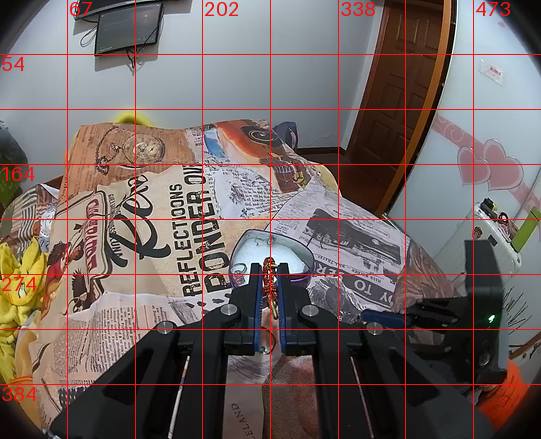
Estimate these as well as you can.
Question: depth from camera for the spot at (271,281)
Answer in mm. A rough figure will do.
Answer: 139 millimeters

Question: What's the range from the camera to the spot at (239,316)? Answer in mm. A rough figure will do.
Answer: 75 millimeters

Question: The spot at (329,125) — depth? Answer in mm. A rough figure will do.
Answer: 1932 millimeters

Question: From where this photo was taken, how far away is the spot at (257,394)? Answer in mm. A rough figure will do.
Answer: 130 millimeters

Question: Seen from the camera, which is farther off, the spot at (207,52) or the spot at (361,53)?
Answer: the spot at (361,53)

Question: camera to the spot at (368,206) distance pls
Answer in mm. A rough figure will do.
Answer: 1570 millimeters

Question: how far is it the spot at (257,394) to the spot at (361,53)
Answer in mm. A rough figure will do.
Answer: 2408 millimeters

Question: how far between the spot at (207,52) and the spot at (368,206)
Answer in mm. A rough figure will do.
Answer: 1656 millimeters

